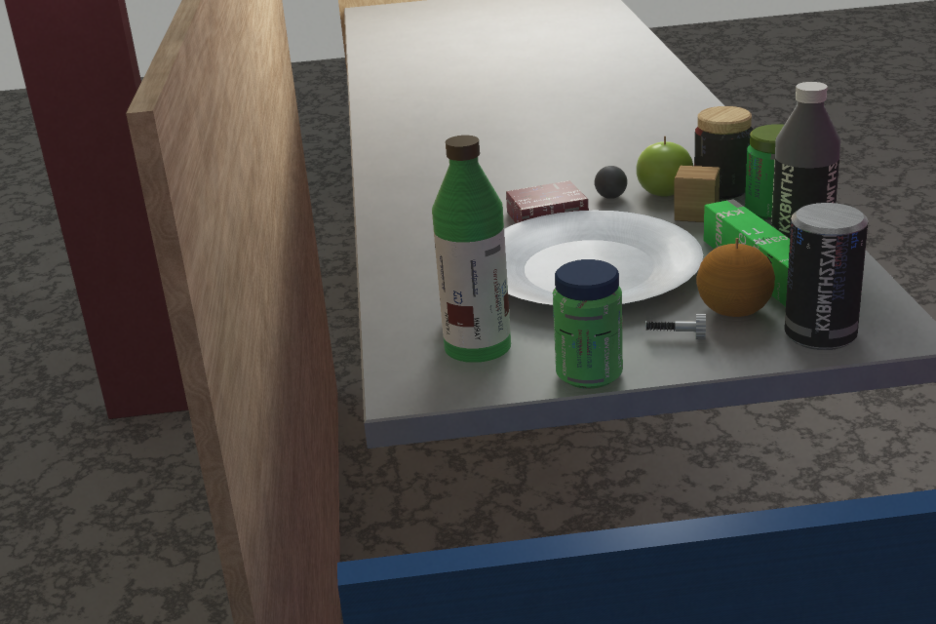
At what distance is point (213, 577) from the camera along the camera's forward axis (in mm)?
2300

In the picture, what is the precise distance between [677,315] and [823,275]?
0.164 metres

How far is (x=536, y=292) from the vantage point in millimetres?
1210

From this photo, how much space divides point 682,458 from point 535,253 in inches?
52.89

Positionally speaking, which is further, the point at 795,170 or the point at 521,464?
the point at 521,464

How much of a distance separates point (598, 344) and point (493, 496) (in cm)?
147.9

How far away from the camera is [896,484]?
2410 millimetres

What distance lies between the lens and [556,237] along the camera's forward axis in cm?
133.6

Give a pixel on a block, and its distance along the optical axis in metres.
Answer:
(695, 191), 1.347 metres

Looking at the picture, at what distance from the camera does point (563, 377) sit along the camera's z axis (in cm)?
106.3

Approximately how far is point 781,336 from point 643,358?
0.444ft

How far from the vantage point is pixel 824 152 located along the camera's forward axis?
1.186 meters

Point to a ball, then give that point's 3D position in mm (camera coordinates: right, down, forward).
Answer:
(610, 181), at (171, -156, 1419)

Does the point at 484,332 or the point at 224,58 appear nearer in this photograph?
the point at 484,332

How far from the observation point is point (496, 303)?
3.594 feet

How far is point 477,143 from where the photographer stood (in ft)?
3.419

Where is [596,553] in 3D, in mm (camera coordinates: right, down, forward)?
(72, 135, 666)

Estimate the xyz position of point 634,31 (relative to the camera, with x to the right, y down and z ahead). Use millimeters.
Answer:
(297, -501, 2119)

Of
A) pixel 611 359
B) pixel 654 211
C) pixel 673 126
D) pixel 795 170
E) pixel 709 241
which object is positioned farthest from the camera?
pixel 673 126
